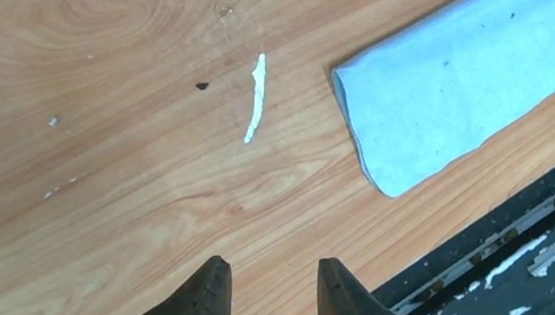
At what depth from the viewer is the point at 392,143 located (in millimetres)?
245

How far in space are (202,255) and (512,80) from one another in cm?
16.0

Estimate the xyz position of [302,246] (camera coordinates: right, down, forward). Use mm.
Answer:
(11, 38, 243)

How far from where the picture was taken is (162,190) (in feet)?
0.70

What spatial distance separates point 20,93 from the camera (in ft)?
0.61

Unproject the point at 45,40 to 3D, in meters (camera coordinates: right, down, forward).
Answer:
(-0.075, -0.038, 0.184)

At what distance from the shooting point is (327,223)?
245mm

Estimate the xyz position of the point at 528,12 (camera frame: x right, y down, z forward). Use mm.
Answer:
(110, -63, 252)

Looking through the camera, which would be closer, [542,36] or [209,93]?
[209,93]

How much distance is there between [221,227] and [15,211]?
7.6 centimetres

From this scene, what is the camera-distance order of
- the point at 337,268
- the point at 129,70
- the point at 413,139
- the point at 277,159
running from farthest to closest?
the point at 413,139 > the point at 277,159 > the point at 129,70 > the point at 337,268

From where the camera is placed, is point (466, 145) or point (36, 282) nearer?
point (36, 282)

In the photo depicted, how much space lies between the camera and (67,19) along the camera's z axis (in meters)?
0.19

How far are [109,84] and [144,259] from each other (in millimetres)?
68

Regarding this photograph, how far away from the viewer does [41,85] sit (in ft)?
0.61

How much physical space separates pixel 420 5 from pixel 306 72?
0.186 feet

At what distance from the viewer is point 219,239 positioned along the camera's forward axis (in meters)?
0.23

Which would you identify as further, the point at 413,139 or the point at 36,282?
the point at 413,139

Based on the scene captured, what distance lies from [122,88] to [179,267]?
73mm

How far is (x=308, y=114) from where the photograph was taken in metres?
0.23

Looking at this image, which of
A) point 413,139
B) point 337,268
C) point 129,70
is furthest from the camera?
point 413,139

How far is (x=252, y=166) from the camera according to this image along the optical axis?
22.5 centimetres

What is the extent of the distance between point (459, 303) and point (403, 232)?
0.06 metres
